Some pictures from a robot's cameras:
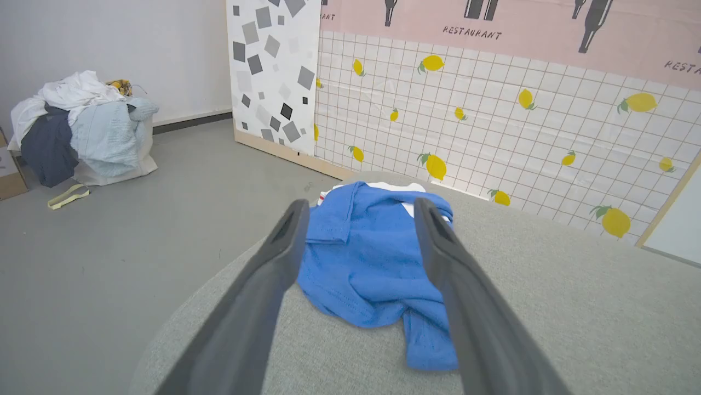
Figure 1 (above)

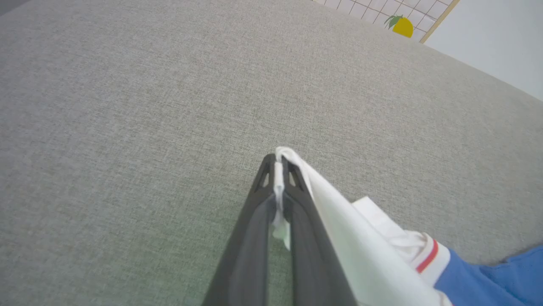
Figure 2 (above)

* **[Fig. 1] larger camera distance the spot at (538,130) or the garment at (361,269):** The spot at (538,130).
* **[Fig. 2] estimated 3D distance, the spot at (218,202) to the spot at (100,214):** 62 mm.
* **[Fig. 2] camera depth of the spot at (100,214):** 109 mm.
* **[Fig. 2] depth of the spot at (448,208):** 151 mm.
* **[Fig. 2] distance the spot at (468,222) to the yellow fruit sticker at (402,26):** 754 mm.
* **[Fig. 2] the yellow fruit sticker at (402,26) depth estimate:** 676 mm.
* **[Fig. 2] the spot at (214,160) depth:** 134 mm.
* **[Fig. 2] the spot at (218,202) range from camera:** 122 mm.
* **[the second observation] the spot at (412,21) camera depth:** 658 mm.
